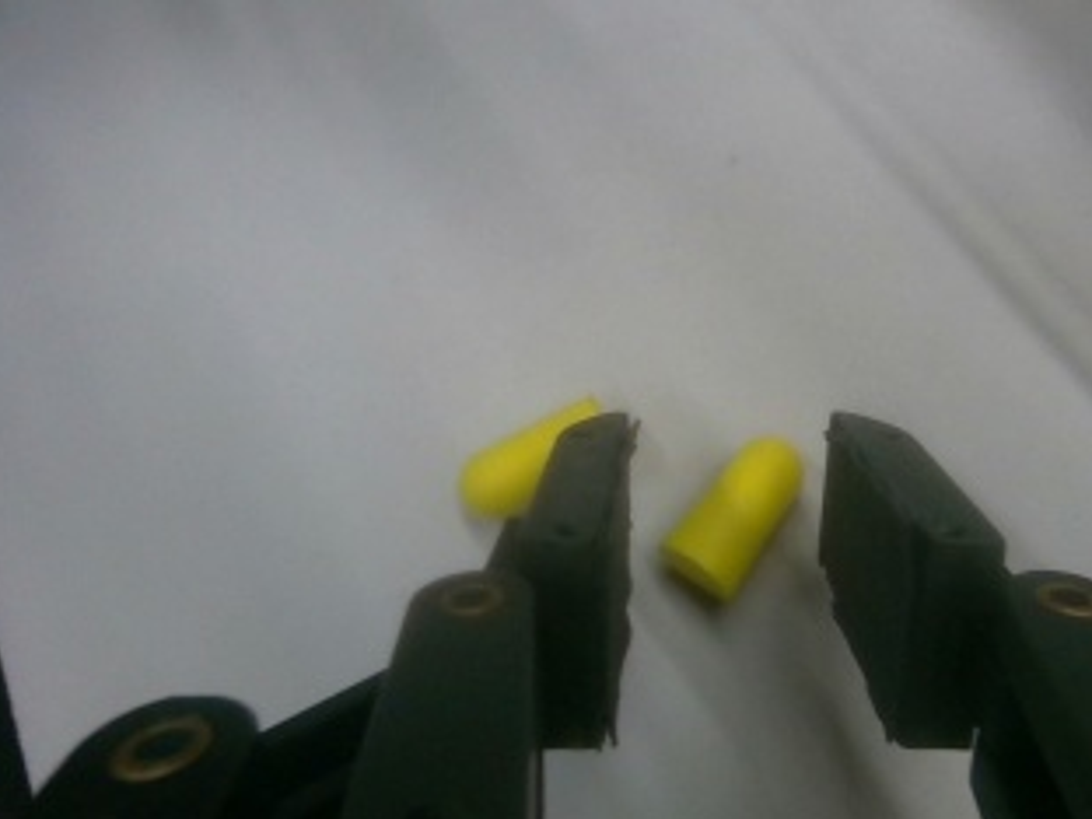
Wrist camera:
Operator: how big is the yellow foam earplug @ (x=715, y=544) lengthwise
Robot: 2.5 centimetres
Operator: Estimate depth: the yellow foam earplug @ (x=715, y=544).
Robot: 10.5 centimetres
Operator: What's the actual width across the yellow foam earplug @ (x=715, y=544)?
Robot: 1.1 centimetres
